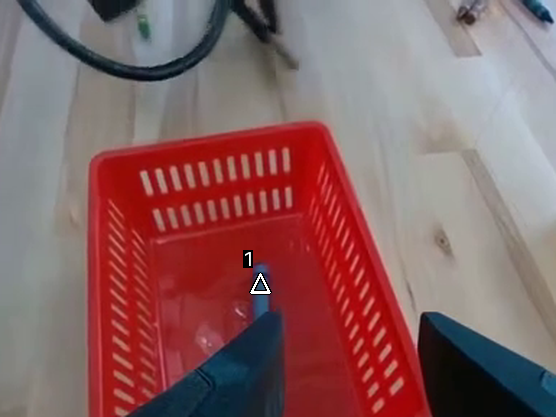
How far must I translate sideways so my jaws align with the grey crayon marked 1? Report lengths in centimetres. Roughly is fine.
4 cm left

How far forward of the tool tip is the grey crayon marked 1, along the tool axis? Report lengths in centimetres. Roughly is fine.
12 cm

